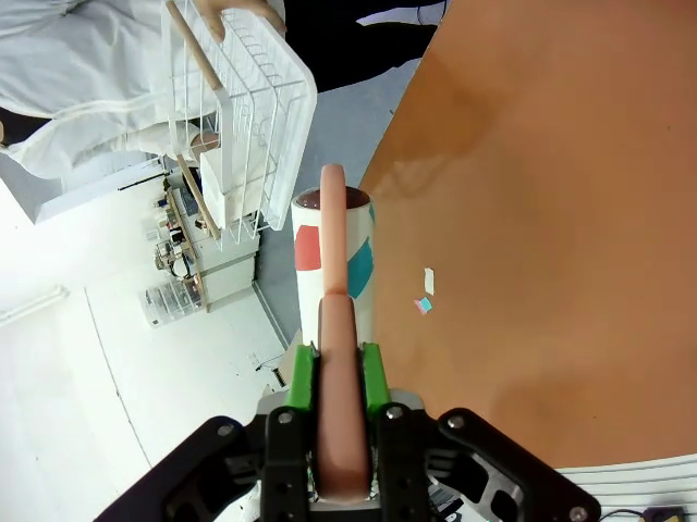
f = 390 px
- Camera-wise, the lint roller at (332,273) or the spot at pixel (273,480), which is closer? Answer in a sentence.
- Out of the lint roller at (332,273) and the spot at pixel (273,480), closest to the camera is the spot at pixel (273,480).
- Distance of the spot at pixel (514,431) from the lens? Tell me briefly.
- The spot at pixel (514,431) sits 58.1 cm from the camera.
- whats closer to the camera the spot at pixel (96,230) or the spot at pixel (173,506)
Answer in a sentence.
- Weighing the spot at pixel (96,230) against the spot at pixel (173,506) for camera distance, the nearer is the spot at pixel (173,506).
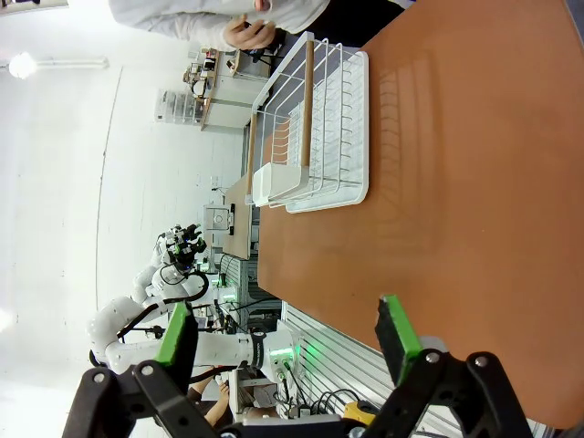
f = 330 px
- Camera-wise, the spot at pixel (24,295) or the spot at pixel (365,95), which is closer? Answer in a sentence.
- Out of the spot at pixel (24,295) and the spot at pixel (365,95), closest to the camera is the spot at pixel (365,95).
- Distance of the spot at pixel (130,217) from the lens? Tell me briefly.
- The spot at pixel (130,217) sits 488.5 cm from the camera.
- whats closer to the camera the spot at pixel (404,96) or the spot at pixel (17,255)
Answer in a sentence.
- Weighing the spot at pixel (404,96) against the spot at pixel (17,255) for camera distance, the nearer is the spot at pixel (404,96).
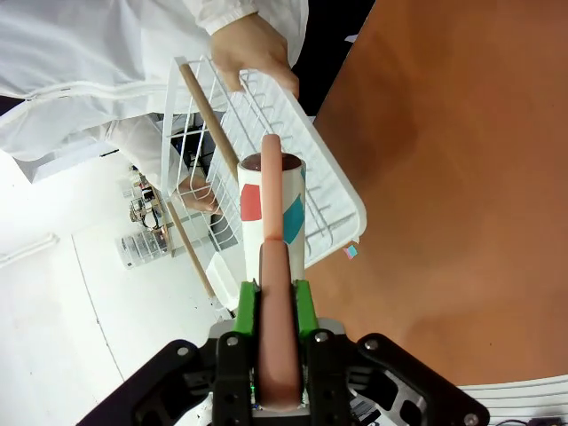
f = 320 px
- Camera-wise, the handle at (276,293) or the spot at pixel (224,353), which is closer? Answer in a sentence.
- Out of the handle at (276,293) and the spot at pixel (224,353), closest to the camera is the spot at pixel (224,353).
- Distance of the spot at pixel (131,201) from the lens? Tell me briefly.
- The spot at pixel (131,201) sits 457.0 cm from the camera.
- whats closer to the camera the spot at pixel (296,192) or the spot at pixel (390,319)
Answer in a sentence.
- Weighing the spot at pixel (296,192) against the spot at pixel (390,319) for camera distance, the nearer is the spot at pixel (296,192).
